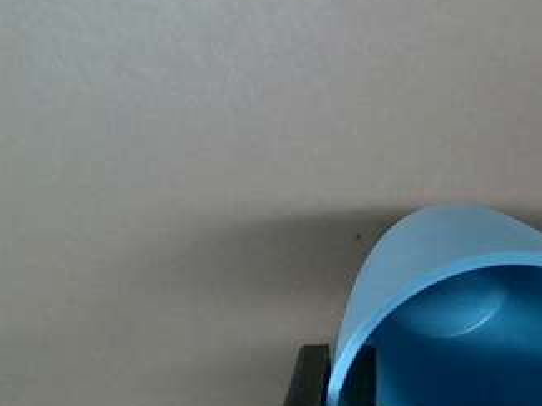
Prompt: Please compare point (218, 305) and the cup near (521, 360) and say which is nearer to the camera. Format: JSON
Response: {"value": "cup near (521, 360)"}

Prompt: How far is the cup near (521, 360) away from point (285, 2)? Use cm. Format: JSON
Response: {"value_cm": 14.3}

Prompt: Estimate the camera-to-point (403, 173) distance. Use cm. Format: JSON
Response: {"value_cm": 23.1}

